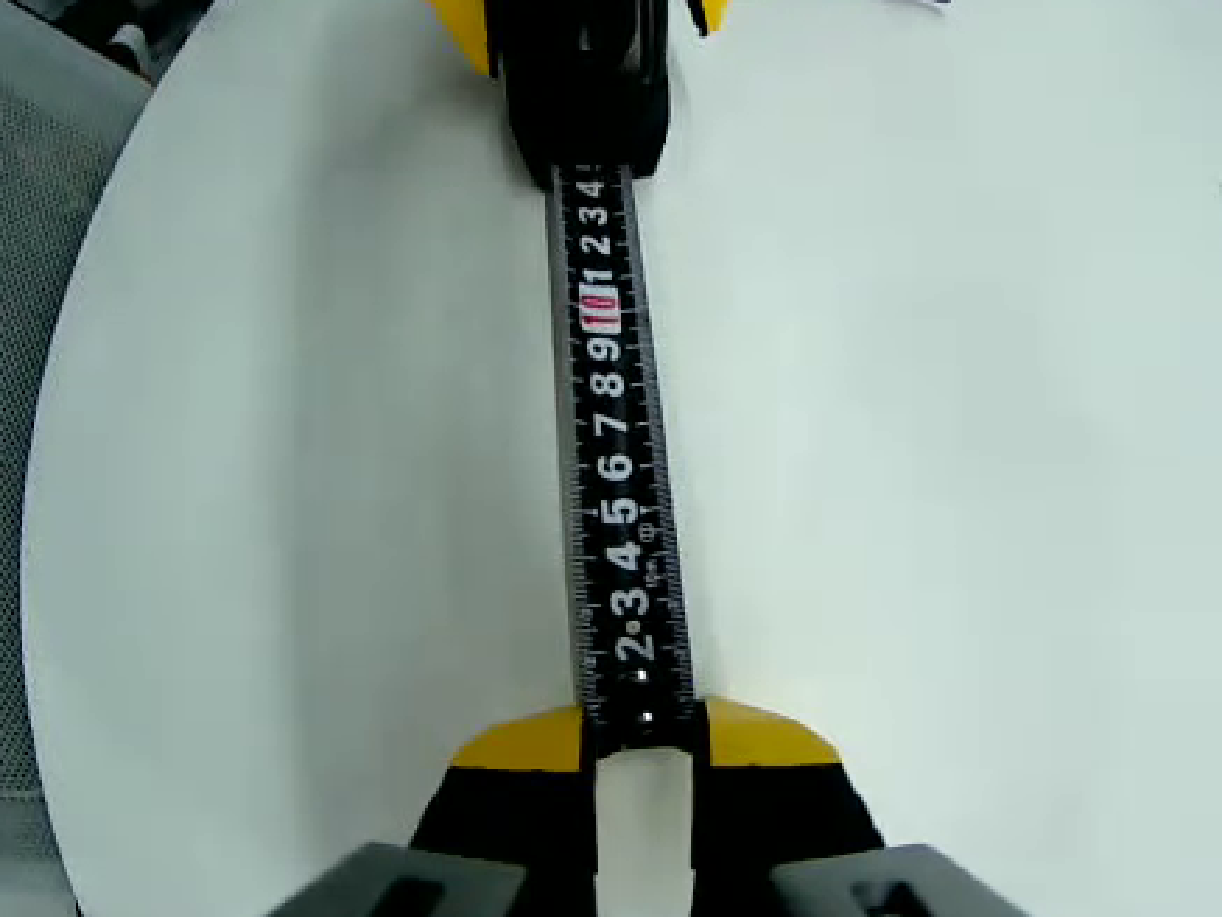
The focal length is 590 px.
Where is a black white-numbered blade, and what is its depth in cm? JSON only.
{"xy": [633, 661], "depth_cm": 11.2}
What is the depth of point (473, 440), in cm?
14.5
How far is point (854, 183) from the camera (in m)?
0.165
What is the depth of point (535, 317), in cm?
15.5
